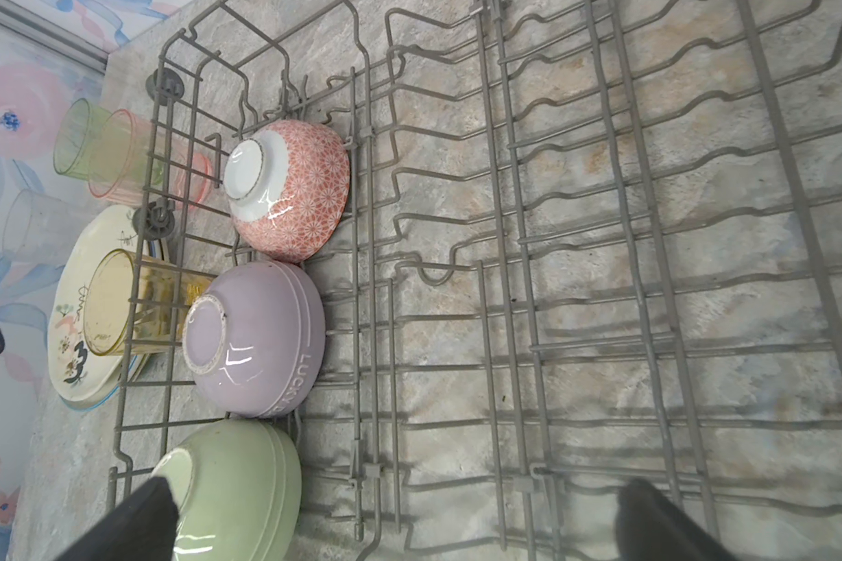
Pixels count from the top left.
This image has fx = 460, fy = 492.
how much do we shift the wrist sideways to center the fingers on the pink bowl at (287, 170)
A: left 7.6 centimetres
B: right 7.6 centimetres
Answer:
A
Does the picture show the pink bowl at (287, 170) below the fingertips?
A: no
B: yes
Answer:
A
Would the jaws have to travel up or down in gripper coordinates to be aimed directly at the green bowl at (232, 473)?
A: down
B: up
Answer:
A
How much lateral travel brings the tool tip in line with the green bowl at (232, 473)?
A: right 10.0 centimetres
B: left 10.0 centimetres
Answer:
B
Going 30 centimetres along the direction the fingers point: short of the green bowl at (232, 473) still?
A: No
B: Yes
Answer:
A
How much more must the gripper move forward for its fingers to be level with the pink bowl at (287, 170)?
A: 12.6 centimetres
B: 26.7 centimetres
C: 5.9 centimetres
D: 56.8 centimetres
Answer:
B
